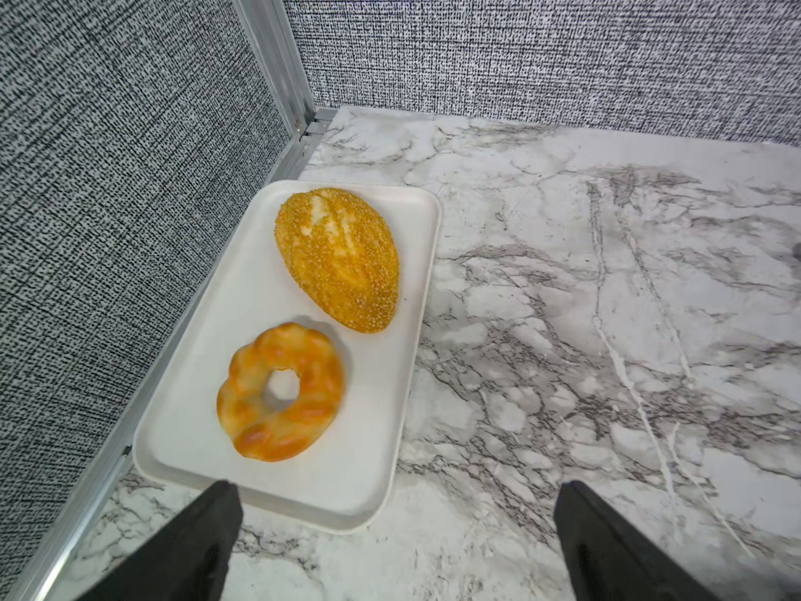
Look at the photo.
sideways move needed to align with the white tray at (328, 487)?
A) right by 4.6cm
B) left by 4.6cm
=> B
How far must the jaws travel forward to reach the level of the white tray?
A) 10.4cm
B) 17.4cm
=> A
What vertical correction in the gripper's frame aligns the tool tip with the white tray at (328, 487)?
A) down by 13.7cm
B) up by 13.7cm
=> A
